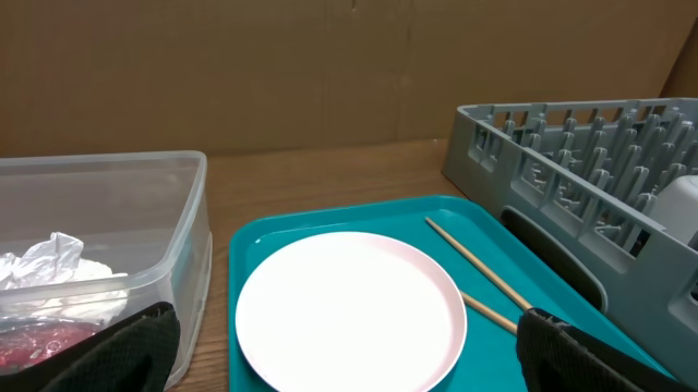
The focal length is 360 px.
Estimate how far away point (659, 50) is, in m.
0.735
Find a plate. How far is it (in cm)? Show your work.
Pixel: (352, 322)
Opposite edges: (236, 311), (465, 311)
Apparent size = 465 - 236 = 229 px
Physical size ≈ 18.6 cm
Depth = focal length × physical size / apparent size = 360 × 18.6 / 229 = 29.2 cm
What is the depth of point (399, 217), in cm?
44.5
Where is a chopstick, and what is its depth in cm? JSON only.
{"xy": [500, 283], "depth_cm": 34.2}
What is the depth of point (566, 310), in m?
0.321
